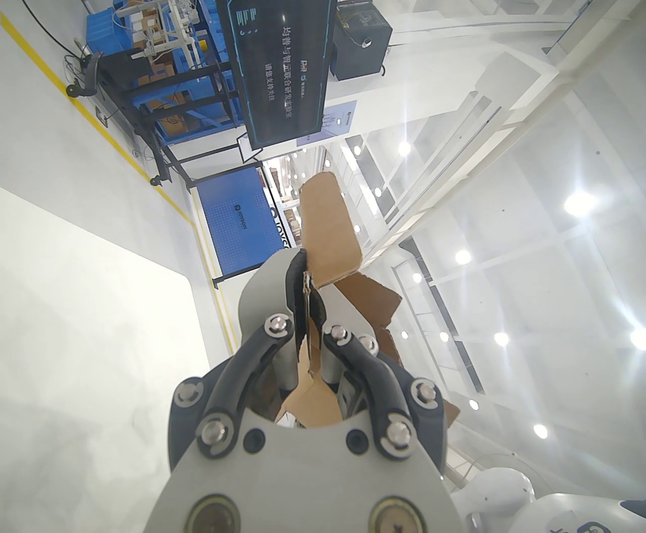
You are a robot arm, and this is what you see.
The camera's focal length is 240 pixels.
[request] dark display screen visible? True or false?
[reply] true
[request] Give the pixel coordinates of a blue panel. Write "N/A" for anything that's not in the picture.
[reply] column 232, row 222
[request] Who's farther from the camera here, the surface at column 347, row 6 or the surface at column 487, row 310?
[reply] the surface at column 487, row 310
